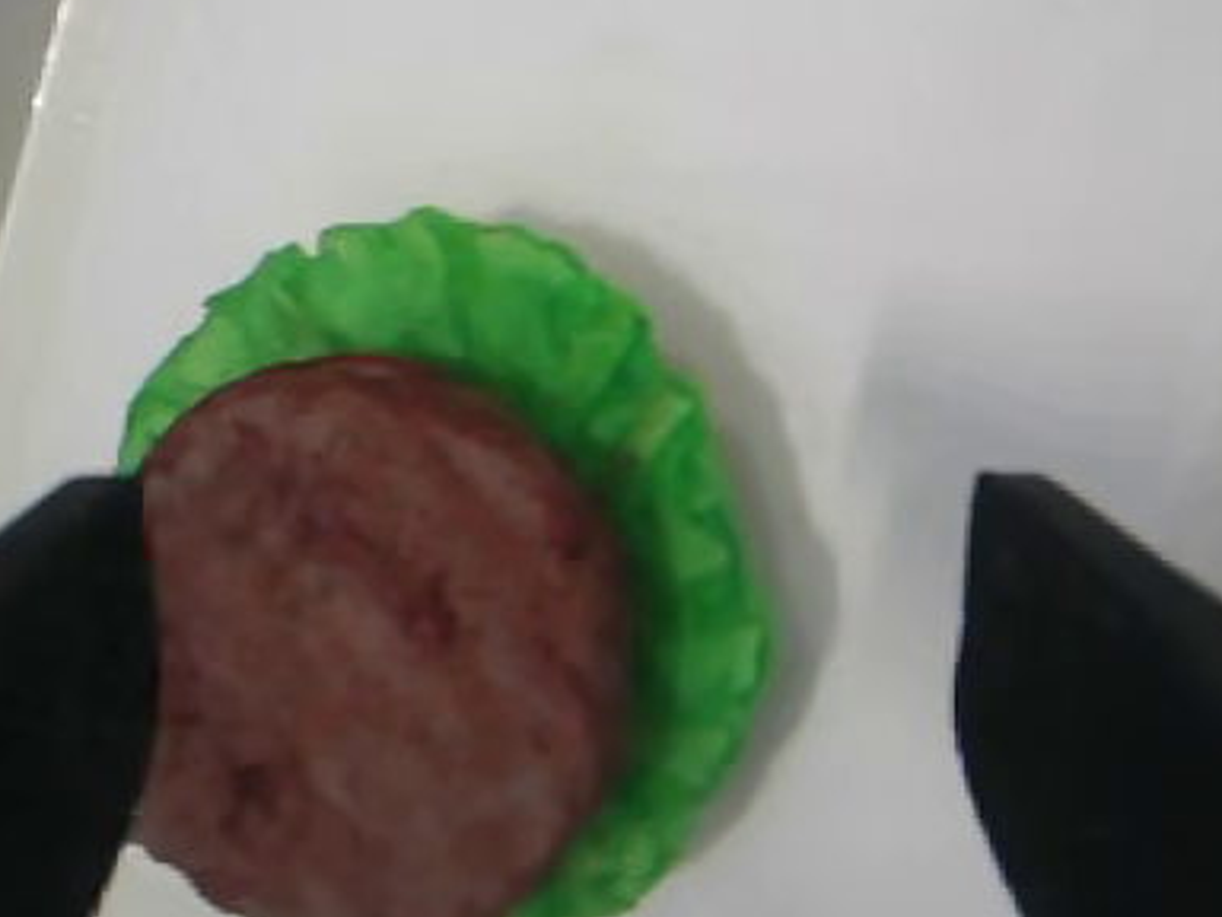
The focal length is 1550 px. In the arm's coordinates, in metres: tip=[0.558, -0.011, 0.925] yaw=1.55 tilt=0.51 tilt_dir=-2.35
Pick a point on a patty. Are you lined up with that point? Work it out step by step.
Patty: pixel (383, 641)
Spot straight below the gripper: (865, 390)
Offset right in the picture ≈ -0.055 m
Offset up in the picture ≈ -0.031 m
Picture right, in the arm's axes = (cos(yaw), sin(yaw)) = (cos(1.55), sin(1.55)) = (0.021, 1.000)
Picture up, in the arm's axes = (-sin(yaw), cos(yaw)) = (-1.000, 0.021)
Move = offset right * picture right + offset up * picture up = -0.055 * (0.021, 1.000) + (-0.031) * (-1.000, 0.021) = (0.030, -0.056) m
Goal = tip + move = (0.558, -0.011) + (0.030, -0.056) = (0.588, -0.067) m
Length of the move = sqrt(0.030^2 + (-0.056)^2) = 0.064 m
Lined up (within 0.02 m)? 0.064 >= 0.02, so no
